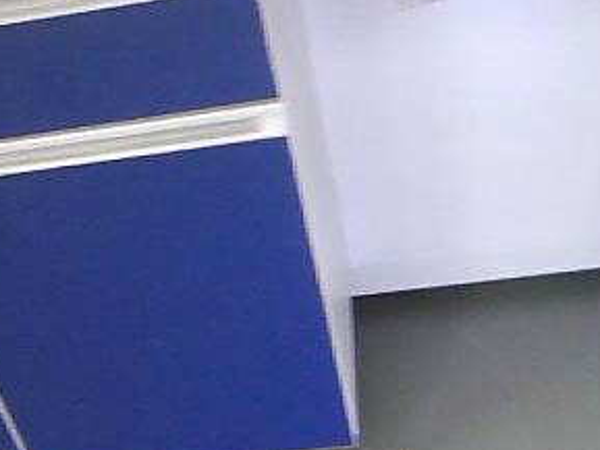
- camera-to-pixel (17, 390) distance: 4 feet
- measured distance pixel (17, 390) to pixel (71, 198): 1 foot
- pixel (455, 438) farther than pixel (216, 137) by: 1 foot
